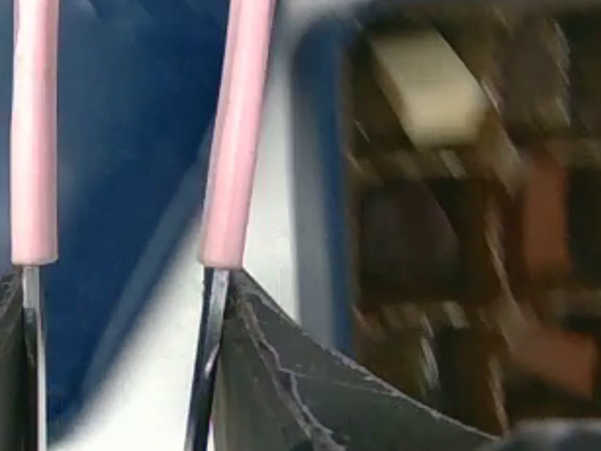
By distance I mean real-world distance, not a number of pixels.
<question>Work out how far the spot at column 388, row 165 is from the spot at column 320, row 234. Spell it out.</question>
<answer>Three centimetres.</answer>
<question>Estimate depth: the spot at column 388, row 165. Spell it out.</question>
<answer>Twenty-four centimetres.</answer>
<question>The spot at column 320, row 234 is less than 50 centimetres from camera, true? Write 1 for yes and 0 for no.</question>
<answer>1</answer>
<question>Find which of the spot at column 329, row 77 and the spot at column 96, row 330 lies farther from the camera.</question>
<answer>The spot at column 96, row 330.</answer>
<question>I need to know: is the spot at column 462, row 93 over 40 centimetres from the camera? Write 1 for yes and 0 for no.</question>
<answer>0</answer>
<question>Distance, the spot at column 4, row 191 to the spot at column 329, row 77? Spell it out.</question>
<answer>Eleven centimetres.</answer>
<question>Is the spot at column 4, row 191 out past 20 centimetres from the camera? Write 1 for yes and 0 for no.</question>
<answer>1</answer>
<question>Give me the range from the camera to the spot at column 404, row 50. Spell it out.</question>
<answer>Twenty-four centimetres.</answer>
